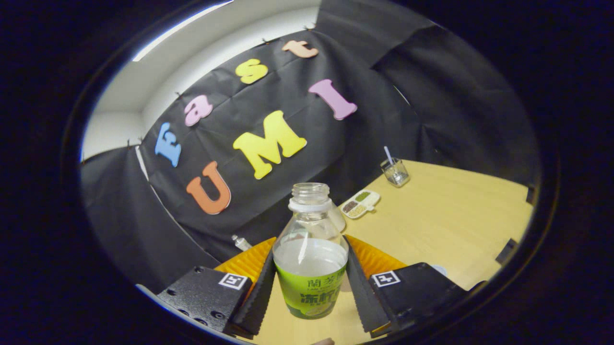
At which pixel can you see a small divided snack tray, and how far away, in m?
[360, 203], 0.627 m

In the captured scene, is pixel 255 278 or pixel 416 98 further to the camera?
pixel 416 98

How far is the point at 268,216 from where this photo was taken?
842mm

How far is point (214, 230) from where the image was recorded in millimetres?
829

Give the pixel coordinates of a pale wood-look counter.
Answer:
(446,225)

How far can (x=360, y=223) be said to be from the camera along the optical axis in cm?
55.1

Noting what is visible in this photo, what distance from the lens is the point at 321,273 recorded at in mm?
84

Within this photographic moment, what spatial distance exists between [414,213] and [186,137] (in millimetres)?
1303

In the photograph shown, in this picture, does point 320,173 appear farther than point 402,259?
Yes

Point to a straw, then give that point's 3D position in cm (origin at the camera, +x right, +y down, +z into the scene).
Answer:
[388, 155], at (32.4, -10.0, 58.7)

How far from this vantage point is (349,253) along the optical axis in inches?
4.05

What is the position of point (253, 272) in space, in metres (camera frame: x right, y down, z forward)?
(-0.037, 0.072, 0.075)

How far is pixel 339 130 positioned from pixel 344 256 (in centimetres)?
79.0

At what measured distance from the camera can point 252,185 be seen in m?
0.82

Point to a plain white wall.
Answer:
(114, 132)

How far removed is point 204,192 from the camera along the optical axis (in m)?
0.81

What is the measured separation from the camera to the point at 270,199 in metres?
0.83

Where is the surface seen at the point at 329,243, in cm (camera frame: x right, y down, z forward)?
(1.3, 5.5, 10.0)

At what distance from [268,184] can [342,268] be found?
77.9 cm

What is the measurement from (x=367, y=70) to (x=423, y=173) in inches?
31.76

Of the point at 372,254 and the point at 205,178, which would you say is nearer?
the point at 372,254
